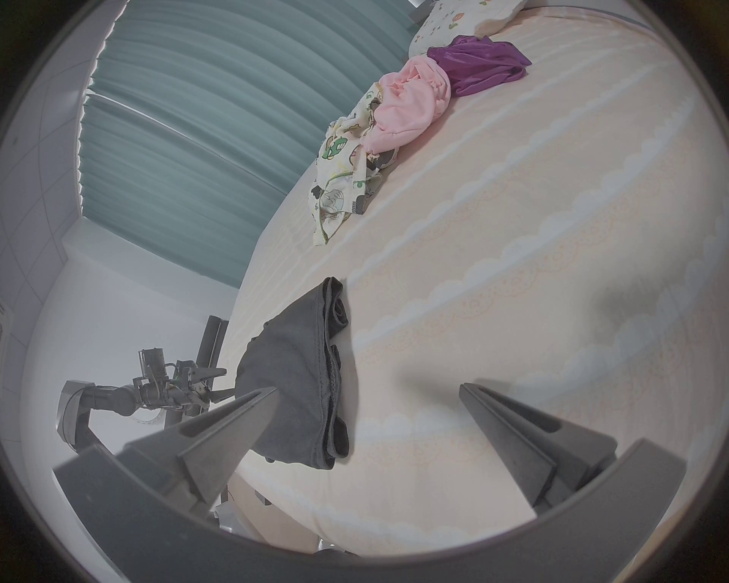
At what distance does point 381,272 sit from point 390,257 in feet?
0.055

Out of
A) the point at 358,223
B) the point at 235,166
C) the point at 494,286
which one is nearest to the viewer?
the point at 494,286

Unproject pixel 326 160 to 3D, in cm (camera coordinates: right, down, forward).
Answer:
(-5.7, -19.9, 26.2)

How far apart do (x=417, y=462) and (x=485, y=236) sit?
0.505 ft

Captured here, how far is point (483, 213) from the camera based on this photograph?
0.128 meters

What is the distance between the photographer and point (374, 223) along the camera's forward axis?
234 mm

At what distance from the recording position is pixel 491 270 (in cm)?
11.1

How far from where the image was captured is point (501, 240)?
11.2 centimetres

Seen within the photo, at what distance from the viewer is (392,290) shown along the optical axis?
0.171 metres

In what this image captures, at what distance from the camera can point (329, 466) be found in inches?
4.93

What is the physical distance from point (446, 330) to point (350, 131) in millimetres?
328

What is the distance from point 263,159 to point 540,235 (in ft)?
5.880

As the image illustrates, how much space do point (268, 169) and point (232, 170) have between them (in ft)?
1.064

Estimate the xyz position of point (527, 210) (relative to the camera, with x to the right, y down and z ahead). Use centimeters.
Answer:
(10.9, -5.4, 10.2)

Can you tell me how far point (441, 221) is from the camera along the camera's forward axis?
0.157 meters

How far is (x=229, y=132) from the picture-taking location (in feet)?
3.368

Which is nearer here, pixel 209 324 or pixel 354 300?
pixel 354 300

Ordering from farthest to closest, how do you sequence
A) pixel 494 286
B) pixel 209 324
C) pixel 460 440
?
1. pixel 209 324
2. pixel 494 286
3. pixel 460 440

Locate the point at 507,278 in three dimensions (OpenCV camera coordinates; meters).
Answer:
(0.085, -0.008, 0.101)

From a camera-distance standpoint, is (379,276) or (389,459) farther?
(379,276)

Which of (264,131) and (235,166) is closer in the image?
(264,131)

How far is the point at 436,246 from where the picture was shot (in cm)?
15.2

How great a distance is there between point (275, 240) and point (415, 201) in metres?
0.677
